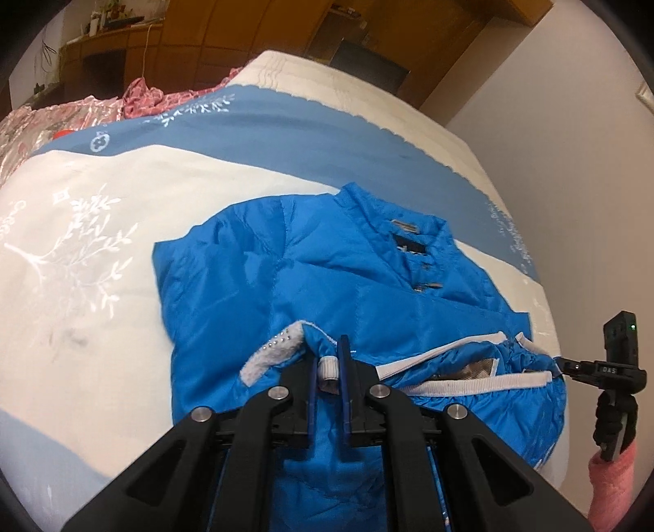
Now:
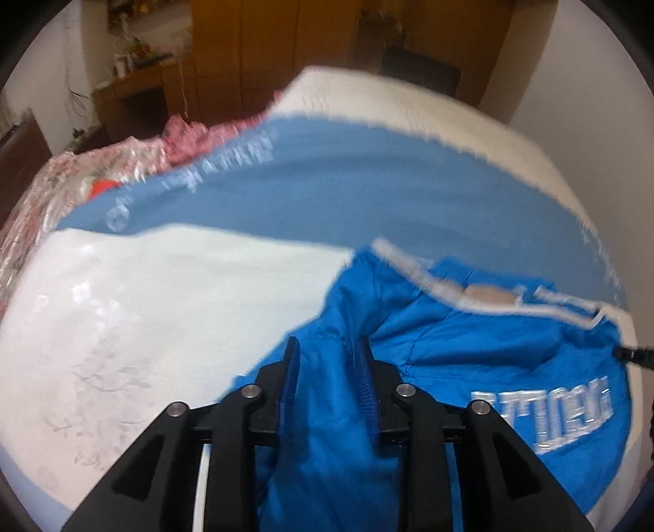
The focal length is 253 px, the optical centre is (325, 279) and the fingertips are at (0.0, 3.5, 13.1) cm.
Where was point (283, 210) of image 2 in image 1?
[233, 144]
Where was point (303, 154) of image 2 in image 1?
[252, 113]
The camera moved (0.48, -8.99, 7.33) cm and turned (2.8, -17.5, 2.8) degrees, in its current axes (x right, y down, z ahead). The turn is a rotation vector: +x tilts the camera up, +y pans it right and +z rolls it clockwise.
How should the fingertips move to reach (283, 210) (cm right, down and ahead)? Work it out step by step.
In image 1: (233, 144)
Lens distortion: too large to triangulate
Estimated depth ≈ 23.9 cm
Right of the camera ≈ -4.2 cm
Down from the camera ≈ -6.8 cm
Offset = (right, down, depth) - fingertips = (-4.2, -6.8, 23.9) - (0.0, 3.5, 13.1) = (-4.2, -10.3, 10.8) cm
If I closed now, would that point be between the fingertips? no
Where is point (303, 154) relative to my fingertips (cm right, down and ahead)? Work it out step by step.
In image 1: (252, 113)
Lens distortion: too large to triangulate
Estimated depth ≈ 29.4 cm
Right of the camera ≈ -2.8 cm
Down from the camera ≈ -16.0 cm
Offset = (right, down, depth) - fingertips = (-2.8, -16.0, 29.4) - (0.0, 3.5, 13.1) = (-2.8, -19.5, 16.3) cm
If I closed now, would that point be between the fingertips? no
